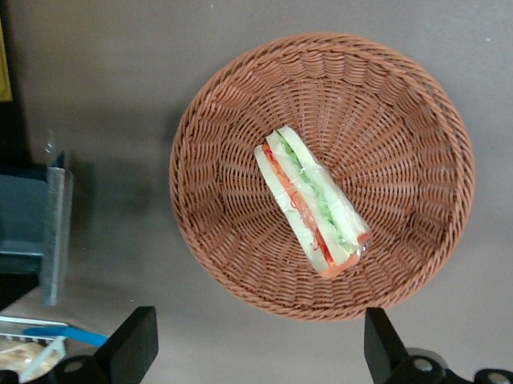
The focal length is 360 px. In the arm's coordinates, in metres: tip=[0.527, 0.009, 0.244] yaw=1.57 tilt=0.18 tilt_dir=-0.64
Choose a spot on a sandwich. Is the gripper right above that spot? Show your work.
Sandwich: pixel (311, 202)
Where the gripper would land: (294, 202)
Error right in the image ~ 0.015 m
Error up in the image ~ 0.002 m
Image right, in the arm's axes = (cos(yaw), sin(yaw)) = (cos(1.57), sin(1.57)) = (0.001, 1.000)
Image up, in the arm's axes = (-sin(yaw), cos(yaw)) = (-1.000, 0.001)
Move = error right * image right + error up * image up = 0.015 * (0.001, 1.000) + 0.002 * (-1.000, 0.001) = (-0.002, 0.015) m
New position = tip + move = (0.527, 0.009) + (-0.002, 0.015) = (0.525, 0.024) m
Distance to move = sqrt((-0.002)**2 + 0.015**2) = 0.015 m
Lined up (within 0.02 m)? 0.015 < 0.02, so yes
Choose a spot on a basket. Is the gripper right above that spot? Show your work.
Basket: pixel (415, 112)
Where the gripper would land: (294, 202)
Error right in the image ~ 0.109 m
Error up in the image ~ 0.074 m
Image right, in the arm's axes = (cos(yaw), sin(yaw)) = (cos(1.57), sin(1.57)) = (0.001, 1.000)
Image up, in the arm's axes = (-sin(yaw), cos(yaw)) = (-1.000, 0.001)
Move = error right * image right + error up * image up = 0.109 * (0.001, 1.000) + 0.074 * (-1.000, 0.001) = (-0.074, 0.109) m
New position = tip + move = (0.527, 0.009) + (-0.074, 0.109) = (0.453, 0.118) m
Distance to move = sqrt((-0.074)**2 + 0.109**2) = 0.132 m
Lined up (within 0.02 m)? 0.132 >= 0.02, so no
